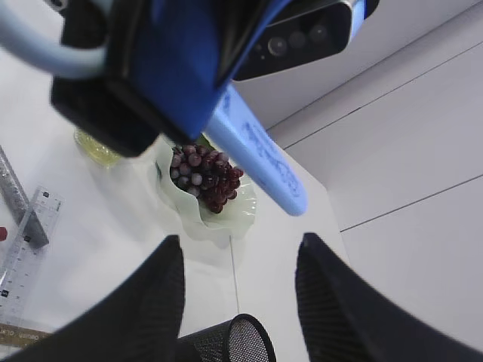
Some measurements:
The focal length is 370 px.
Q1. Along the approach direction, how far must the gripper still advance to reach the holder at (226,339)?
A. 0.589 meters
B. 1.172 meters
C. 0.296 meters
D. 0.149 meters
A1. D.

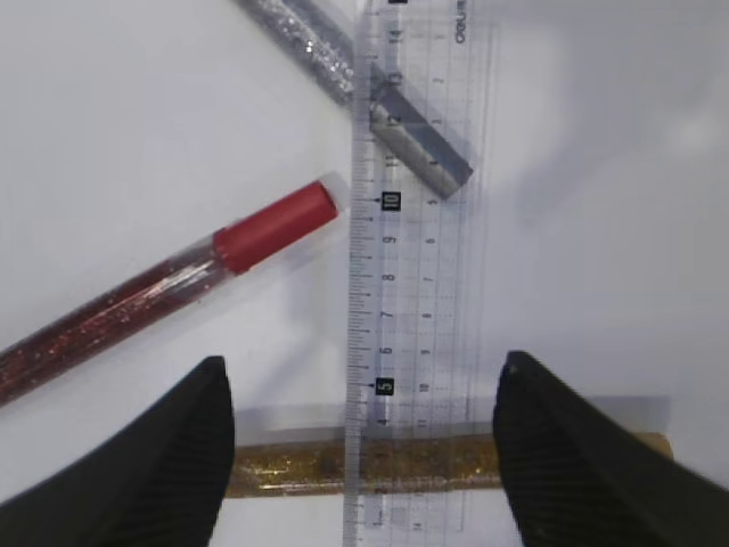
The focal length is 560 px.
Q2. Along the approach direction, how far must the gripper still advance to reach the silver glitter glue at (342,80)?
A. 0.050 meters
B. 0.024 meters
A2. A.

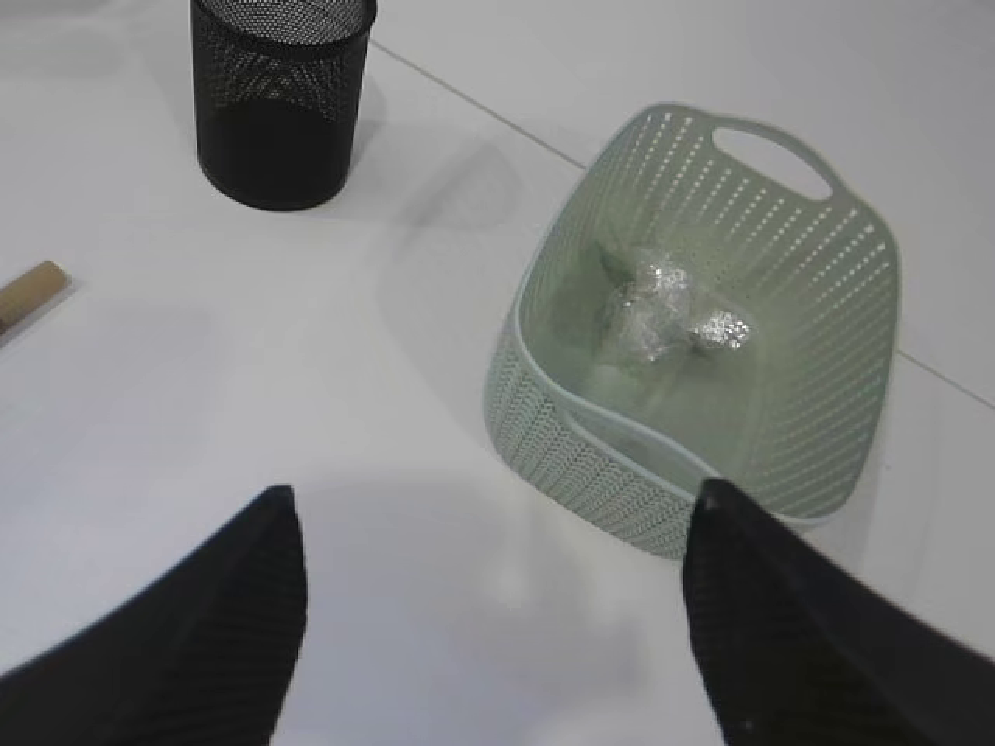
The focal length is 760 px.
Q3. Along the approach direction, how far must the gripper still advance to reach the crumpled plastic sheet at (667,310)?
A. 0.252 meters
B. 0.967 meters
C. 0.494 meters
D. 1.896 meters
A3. A.

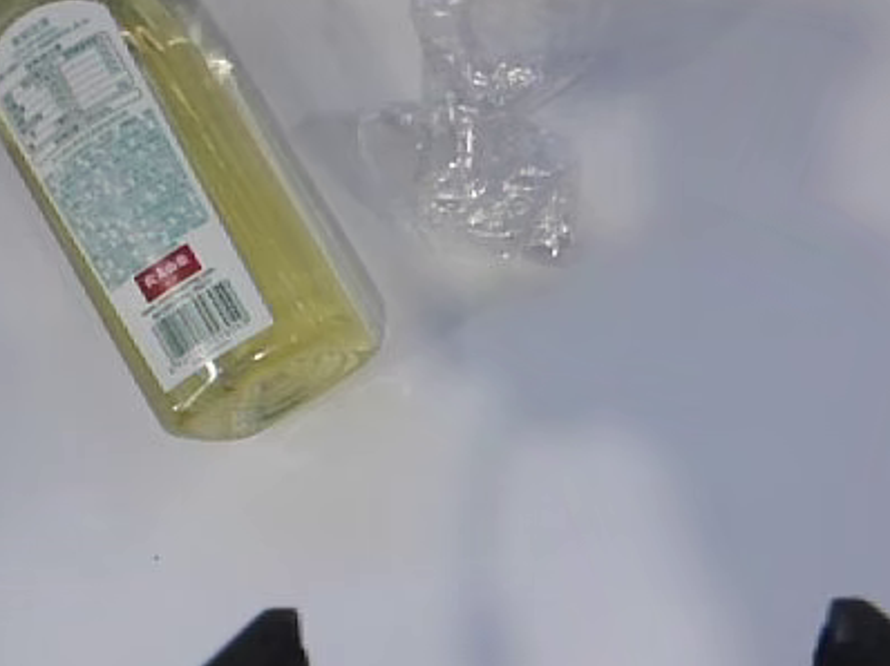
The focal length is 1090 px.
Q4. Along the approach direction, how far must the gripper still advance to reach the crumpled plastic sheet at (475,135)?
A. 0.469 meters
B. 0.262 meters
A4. B.

